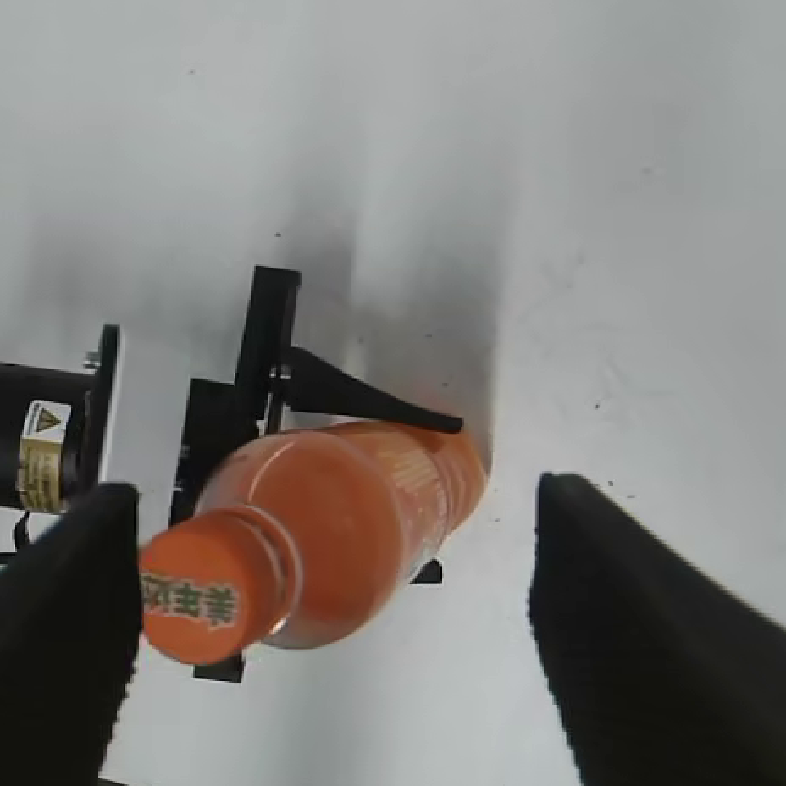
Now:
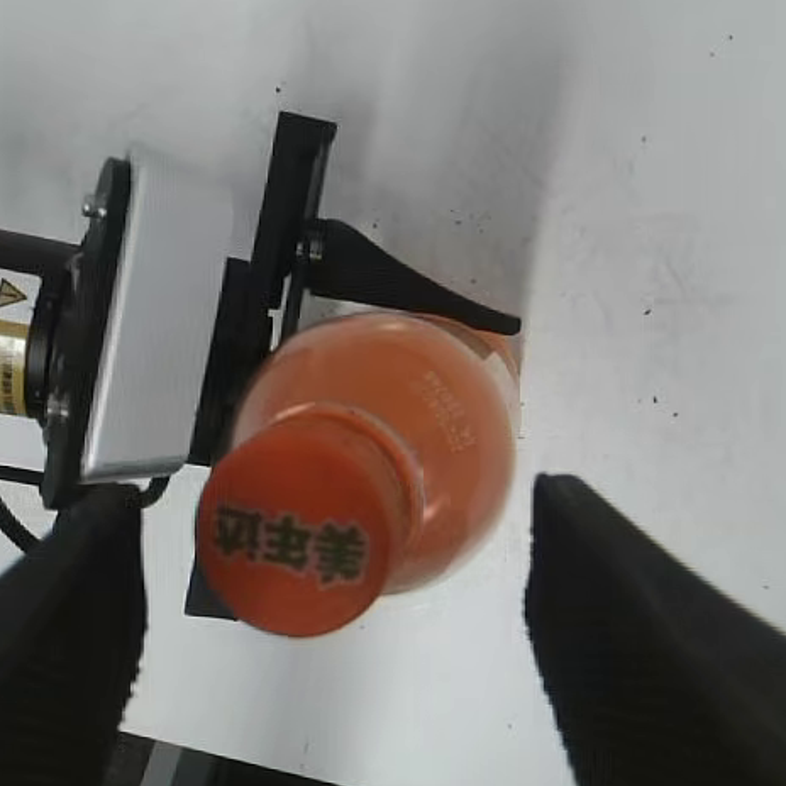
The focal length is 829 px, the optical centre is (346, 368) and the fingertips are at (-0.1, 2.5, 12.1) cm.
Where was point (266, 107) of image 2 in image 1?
[267, 249]
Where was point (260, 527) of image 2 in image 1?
[170, 590]
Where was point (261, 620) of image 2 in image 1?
[170, 649]
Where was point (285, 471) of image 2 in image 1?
[184, 548]
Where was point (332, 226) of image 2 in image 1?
[298, 352]
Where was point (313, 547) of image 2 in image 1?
[204, 602]
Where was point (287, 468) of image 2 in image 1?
[185, 545]
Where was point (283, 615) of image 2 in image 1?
[188, 650]
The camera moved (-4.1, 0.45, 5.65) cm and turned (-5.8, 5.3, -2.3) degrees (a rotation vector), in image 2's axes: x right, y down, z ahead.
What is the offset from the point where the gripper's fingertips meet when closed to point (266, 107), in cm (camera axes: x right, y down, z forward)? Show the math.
Match in image 1: (267, 249)
Lens distortion: small
Corrected for the turn = (267, 249) rotated by (5.8, -5.3, 2.3) degrees = (193, 155)
Disparity in x = 193 - 266 = -73 px
Pixels from centre = 193 - 346 = -153 px
Depth = (focal length × move right - pixels from centre × move ahead) / disparity = (829 × (-4.1) - (-153) × 5.65) / (-73) = (-3398.9 - (-864.45)) / (-73) = -2534.45 / (-73) = 34.7 cm
Right of the camera = (x - centre x) × depth / focal length = (266 - 346) × 34.7 / 829 = -3.3 cm
Down from the camera = (y - centre y) × depth / focal length = (107 - 368) × 34.7 / 829 = -10.9 cm
Offset = (right, down, depth) - fingertips = (-3.3, -10.9, 34.7) - (-0.1, 2.5, 12.1) = (-3.2, -13.4, 22.6) cm
Between the fingers? no
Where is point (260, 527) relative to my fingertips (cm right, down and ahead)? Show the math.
Match in image 1: (170, 590)
Lens distortion: small
Corrected for the turn = (170, 590) rotated by (5.8, -5.3, 2.3) degrees = (85, 498)
Disparity in x = 85 - 260 = -175 px
Pixels from centre = 85 - 346 = -261 px
Depth = (focal length × move right - pixels from centre × move ahead) / disparity = (829 × (-4.1) - (-261) × 5.65) / (-175) = (-3398.9 - (-1474.65)) / (-175) = -1924.25 / (-175) = 11.0 cm
Right of the camera = (x - centre x) × depth / focal length = (260 - 346) × 11.0 / 829 = -1.1 cm
Down from the camera = (y - centre y) × depth / focal length = (527 - 368) × 11.0 / 829 = 2.1 cm
Offset = (right, down, depth) - fingertips = (-1.1, 2.1, 11.0) - (-0.1, 2.5, 12.1) = (-1.0, -0.4, -1.1) cm
Between the fingers? yes
